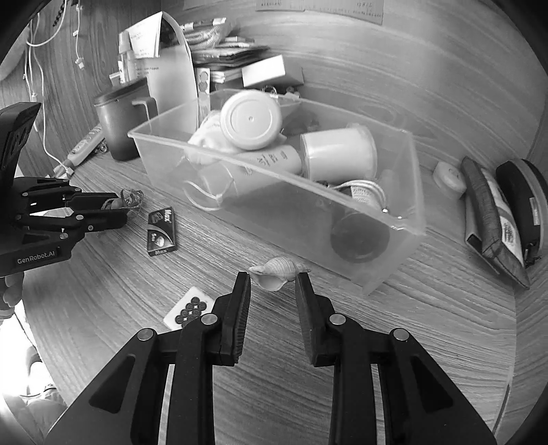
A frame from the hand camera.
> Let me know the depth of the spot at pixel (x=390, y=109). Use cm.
25 centimeters
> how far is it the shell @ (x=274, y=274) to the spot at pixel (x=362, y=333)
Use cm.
7 centimeters
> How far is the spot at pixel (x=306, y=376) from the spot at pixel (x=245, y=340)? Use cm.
5 centimeters
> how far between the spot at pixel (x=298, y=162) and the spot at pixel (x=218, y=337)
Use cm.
18 centimeters
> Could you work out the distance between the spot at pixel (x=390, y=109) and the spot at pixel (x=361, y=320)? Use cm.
30 centimeters
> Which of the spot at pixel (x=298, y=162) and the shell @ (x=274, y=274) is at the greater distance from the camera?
the spot at pixel (x=298, y=162)
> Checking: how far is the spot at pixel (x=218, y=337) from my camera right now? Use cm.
7 centimeters
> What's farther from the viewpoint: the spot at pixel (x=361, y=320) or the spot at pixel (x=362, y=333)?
the spot at pixel (x=361, y=320)
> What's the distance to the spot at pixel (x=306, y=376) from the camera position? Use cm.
11 centimeters
